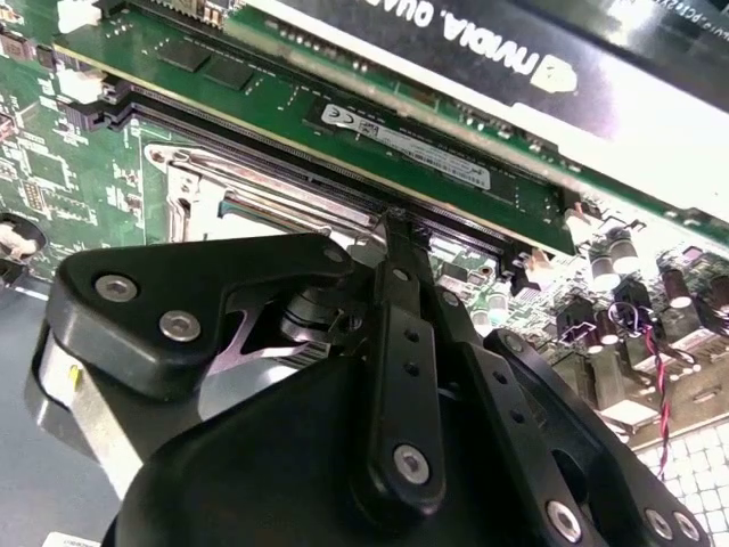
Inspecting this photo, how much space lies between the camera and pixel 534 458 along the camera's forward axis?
0.073 meters

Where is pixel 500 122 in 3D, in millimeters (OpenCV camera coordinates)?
(17, -19, 56)

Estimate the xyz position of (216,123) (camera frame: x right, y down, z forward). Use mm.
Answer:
(-47, -47, 144)

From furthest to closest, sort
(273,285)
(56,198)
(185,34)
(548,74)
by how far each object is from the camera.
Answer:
(56,198), (185,34), (273,285), (548,74)

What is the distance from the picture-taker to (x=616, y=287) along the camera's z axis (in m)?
0.165

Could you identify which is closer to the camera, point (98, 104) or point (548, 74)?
point (548, 74)

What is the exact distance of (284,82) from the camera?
120mm

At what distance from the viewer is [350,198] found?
0.155 m

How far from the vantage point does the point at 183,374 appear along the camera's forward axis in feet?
0.226

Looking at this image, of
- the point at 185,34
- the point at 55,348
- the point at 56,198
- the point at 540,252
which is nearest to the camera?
the point at 55,348

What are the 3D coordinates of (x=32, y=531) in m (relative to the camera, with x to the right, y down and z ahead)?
(-0.133, 0.105, 0.180)

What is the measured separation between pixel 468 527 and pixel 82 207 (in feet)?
0.629

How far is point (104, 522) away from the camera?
7.44 inches

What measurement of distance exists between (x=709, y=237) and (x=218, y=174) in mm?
139

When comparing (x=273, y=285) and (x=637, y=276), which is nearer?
(x=273, y=285)

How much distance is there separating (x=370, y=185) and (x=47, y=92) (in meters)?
0.112

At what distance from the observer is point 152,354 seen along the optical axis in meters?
0.066

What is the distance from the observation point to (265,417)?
67 millimetres

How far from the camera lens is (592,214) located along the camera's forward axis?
13.7 centimetres

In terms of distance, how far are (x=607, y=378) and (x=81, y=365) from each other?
7.18 inches

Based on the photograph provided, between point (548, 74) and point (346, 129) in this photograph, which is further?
point (346, 129)

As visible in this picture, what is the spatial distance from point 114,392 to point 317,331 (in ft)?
0.160

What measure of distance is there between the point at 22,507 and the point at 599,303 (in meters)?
0.246
